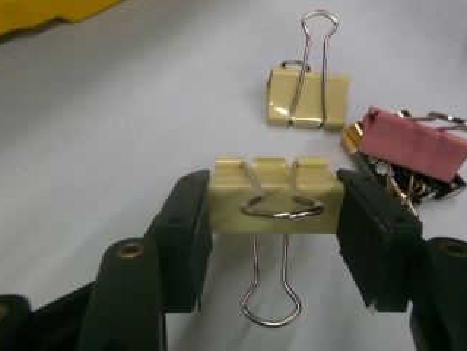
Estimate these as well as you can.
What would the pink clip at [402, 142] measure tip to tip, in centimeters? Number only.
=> 4.2
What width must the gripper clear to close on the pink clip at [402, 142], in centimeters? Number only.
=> 2.0
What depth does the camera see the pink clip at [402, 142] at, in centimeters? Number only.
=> 13.5
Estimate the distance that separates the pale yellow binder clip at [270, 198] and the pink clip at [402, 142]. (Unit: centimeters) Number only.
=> 7.6
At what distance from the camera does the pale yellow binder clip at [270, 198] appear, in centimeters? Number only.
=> 9.3
